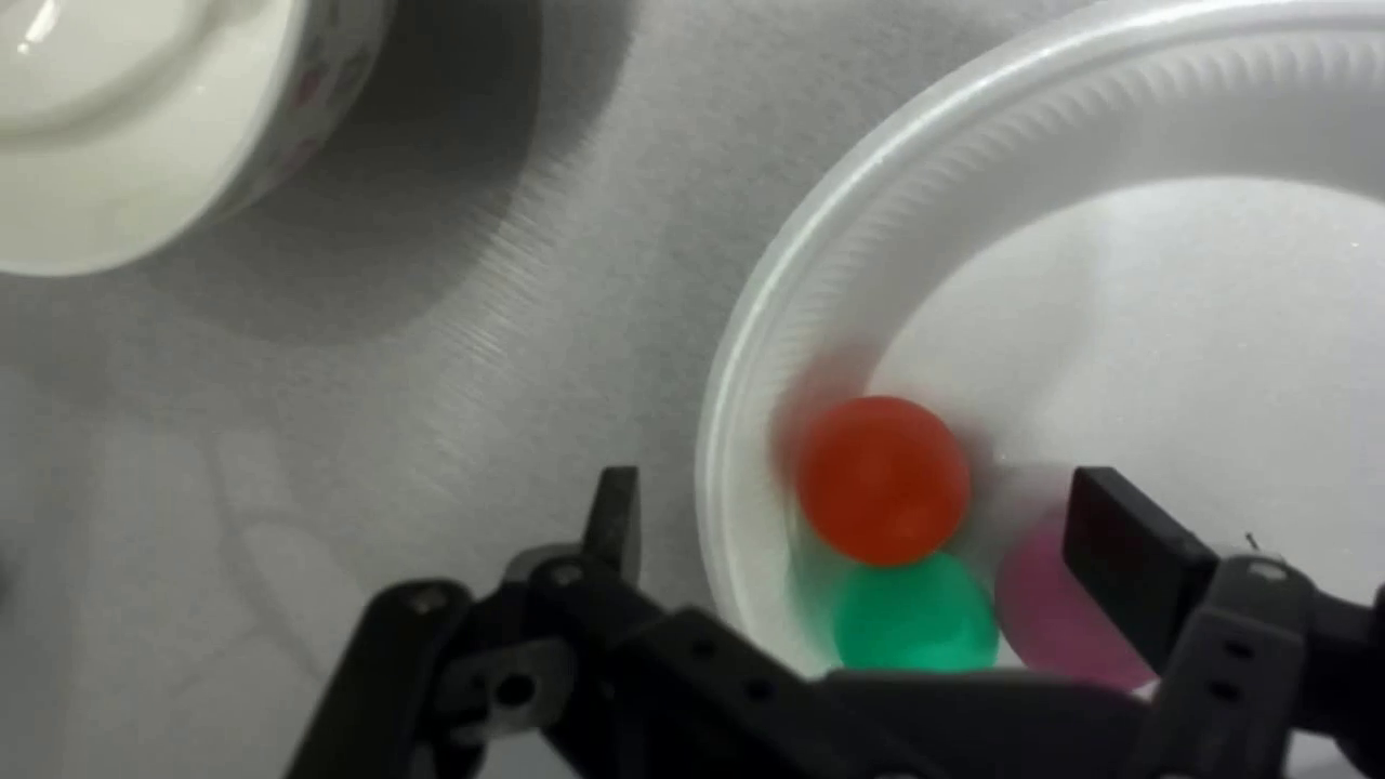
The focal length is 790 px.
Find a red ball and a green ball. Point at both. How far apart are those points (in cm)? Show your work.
Red ball: pixel (882, 479), depth: about 17.5 cm
Green ball: pixel (915, 618), depth: about 17.9 cm
Offset in the image plane: about 3.3 cm
Depth offset = 17.9 - 17.5 = 0.4 cm
Total distance = sqrt(offset in the image plane^2 + depth offset^2) = sqrt(3.3^2 + 0.4^2) = 3.3 cm
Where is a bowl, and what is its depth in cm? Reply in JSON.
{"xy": [117, 180], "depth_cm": 20.4}
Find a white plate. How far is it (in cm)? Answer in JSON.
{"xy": [1074, 263], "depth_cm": 17.9}
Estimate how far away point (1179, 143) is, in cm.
16.2
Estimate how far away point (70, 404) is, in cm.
29.1
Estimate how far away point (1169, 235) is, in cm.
17.2
